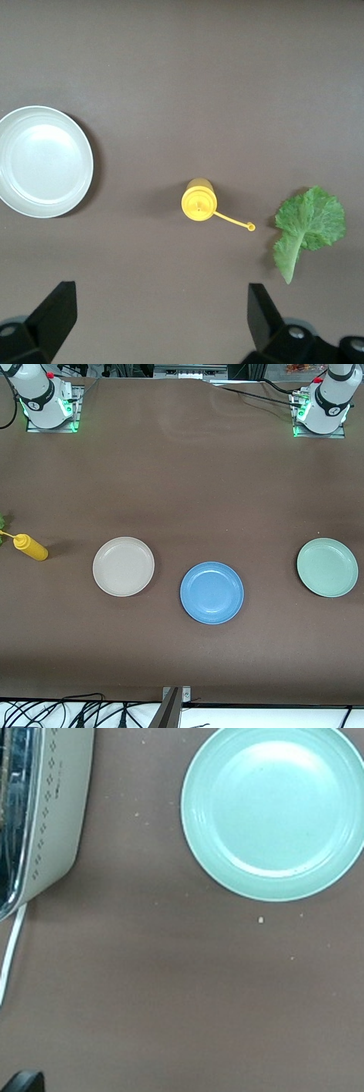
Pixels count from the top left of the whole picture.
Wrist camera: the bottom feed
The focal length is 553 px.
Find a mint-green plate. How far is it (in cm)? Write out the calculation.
Position in the image: (276, 805)
Endpoints: (209, 874), (346, 736)
Size in the image = sqrt((346 - 209)^2 + (874 - 736)^2) = 194 px
Physical size: about 20.1 cm
Depth = focal length * physical size / size in the image = 553 * 20.1 / 194 = 57.3 cm
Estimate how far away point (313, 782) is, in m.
0.582
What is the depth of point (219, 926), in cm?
61.9
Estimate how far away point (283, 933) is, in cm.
62.4
